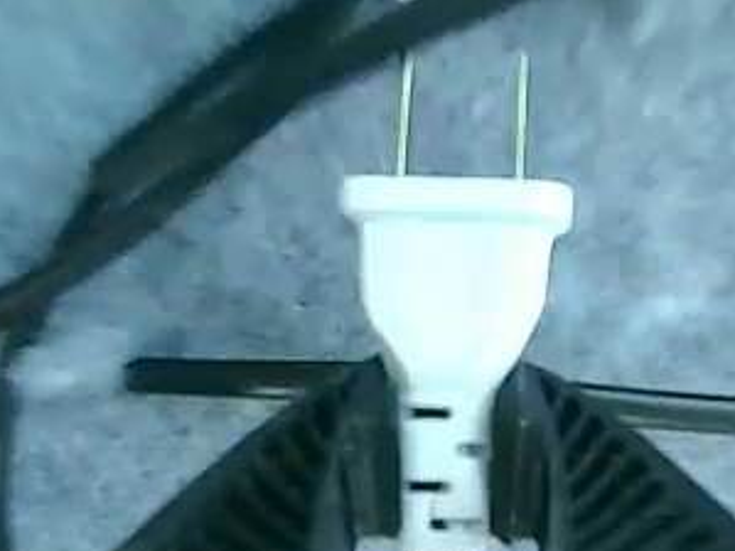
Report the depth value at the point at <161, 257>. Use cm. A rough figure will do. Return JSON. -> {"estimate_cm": 15}
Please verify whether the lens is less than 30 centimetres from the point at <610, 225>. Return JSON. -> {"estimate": true}
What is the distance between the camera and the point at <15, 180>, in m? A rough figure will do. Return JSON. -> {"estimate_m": 0.15}
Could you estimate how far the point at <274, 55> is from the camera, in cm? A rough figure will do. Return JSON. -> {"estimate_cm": 14}
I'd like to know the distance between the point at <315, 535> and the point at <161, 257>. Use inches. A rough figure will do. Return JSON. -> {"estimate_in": 2}
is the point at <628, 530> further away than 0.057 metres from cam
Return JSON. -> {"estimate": true}
